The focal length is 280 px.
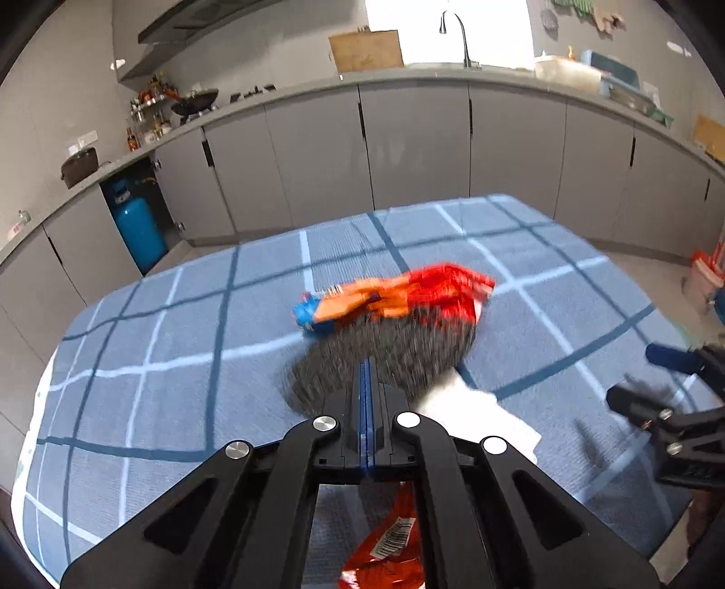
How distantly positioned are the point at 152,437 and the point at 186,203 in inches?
64.00

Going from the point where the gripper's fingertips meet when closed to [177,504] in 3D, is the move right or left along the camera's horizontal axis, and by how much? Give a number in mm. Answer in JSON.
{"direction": "left", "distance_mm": 41}

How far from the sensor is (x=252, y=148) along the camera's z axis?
1.11 metres

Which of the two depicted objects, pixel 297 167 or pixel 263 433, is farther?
pixel 297 167

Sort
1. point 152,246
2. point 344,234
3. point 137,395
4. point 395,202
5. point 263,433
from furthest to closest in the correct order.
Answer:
point 152,246 > point 395,202 > point 344,234 > point 137,395 > point 263,433

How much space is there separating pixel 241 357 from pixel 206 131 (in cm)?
137.8

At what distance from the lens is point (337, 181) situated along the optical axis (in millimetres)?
1167

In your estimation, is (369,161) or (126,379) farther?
(369,161)

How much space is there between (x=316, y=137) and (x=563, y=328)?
115.1 centimetres

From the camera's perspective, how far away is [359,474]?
6.7 cm

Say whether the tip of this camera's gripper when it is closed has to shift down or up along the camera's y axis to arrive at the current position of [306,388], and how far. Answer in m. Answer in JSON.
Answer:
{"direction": "down", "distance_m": 0.025}

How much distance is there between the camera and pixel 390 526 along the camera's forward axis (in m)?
0.12

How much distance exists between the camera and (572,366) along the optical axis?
0.600 ft

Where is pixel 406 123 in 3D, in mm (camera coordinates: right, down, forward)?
(183, -681, 930)

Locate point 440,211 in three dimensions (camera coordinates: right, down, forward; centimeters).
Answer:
(12.4, -13.1, 40.1)

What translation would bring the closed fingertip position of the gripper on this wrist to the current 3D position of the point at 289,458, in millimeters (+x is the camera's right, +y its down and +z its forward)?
(-18, 6, -69)

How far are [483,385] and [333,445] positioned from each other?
15.7cm

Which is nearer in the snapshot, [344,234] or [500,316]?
[500,316]

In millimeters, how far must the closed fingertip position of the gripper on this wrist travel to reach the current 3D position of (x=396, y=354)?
44

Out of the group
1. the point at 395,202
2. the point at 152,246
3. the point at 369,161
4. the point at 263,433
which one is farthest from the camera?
the point at 152,246

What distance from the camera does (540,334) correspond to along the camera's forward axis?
215 mm

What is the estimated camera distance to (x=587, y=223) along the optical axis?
3.192 ft

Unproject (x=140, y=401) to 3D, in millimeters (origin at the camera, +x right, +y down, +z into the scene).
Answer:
(-225, 106, 207)

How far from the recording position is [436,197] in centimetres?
112.1

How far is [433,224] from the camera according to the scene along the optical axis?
0.37 m

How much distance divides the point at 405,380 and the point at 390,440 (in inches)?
3.29

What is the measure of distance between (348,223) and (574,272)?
1.035 ft
